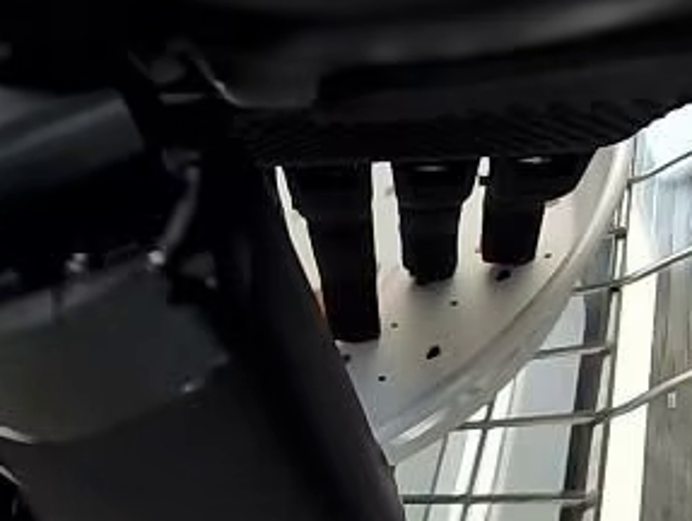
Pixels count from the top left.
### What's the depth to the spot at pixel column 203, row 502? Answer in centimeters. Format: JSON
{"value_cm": 6.1}

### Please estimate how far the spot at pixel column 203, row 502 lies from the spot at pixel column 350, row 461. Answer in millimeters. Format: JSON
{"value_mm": 15}

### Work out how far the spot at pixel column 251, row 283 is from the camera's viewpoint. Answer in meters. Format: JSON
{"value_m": 0.059}

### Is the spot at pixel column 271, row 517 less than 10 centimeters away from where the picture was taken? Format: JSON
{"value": true}

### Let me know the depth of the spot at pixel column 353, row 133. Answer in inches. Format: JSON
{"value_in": 2.7}

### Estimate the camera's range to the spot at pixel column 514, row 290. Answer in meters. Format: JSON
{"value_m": 0.154}

